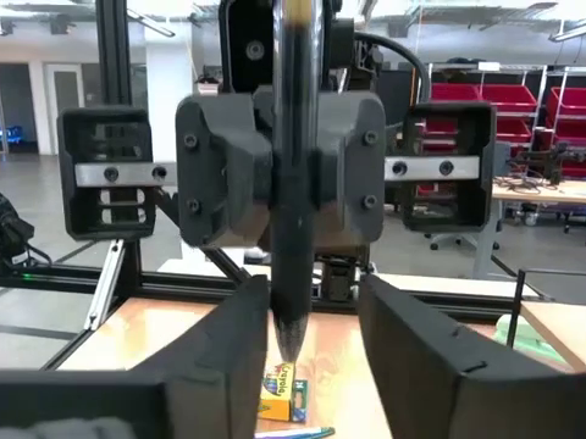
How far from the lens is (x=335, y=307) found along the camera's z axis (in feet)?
2.128

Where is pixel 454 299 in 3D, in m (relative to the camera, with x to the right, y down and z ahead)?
(0.271, 0.135, 0.675)

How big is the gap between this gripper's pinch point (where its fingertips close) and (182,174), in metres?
0.073

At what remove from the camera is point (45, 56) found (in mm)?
4323

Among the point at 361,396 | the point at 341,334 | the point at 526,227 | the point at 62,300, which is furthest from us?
the point at 526,227

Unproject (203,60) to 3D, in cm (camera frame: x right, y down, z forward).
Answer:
(-102.2, -180.8, 442.6)

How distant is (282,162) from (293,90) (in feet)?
0.055

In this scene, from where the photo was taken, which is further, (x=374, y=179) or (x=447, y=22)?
(x=447, y=22)

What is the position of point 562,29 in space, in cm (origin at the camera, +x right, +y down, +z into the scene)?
(284.4, -201.0, 428.6)

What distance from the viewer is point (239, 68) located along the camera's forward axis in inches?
7.21

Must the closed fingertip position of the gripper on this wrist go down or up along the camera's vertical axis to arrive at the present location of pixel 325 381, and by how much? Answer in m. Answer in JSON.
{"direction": "down", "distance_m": 0.179}

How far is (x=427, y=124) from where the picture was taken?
0.606 ft

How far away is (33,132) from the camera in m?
4.495

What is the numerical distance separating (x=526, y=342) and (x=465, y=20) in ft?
15.178

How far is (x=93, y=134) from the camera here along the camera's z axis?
0.558 feet

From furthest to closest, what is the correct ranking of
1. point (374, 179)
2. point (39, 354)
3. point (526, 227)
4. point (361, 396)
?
1. point (526, 227)
2. point (39, 354)
3. point (361, 396)
4. point (374, 179)

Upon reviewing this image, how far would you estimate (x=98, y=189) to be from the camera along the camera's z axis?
17.3cm

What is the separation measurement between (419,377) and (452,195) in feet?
0.439

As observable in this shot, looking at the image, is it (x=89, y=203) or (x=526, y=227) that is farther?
(x=526, y=227)

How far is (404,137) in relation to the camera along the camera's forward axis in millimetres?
184

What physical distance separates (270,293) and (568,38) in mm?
5438

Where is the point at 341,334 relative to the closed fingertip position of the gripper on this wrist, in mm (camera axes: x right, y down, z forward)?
(65, 152, 477)

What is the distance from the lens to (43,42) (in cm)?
428.8

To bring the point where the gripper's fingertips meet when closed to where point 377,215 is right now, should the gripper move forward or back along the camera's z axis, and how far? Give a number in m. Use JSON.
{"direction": "forward", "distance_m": 0.048}

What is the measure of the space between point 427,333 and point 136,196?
0.147 meters

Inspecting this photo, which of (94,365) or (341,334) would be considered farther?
(341,334)

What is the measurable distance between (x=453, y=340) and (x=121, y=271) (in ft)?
2.157
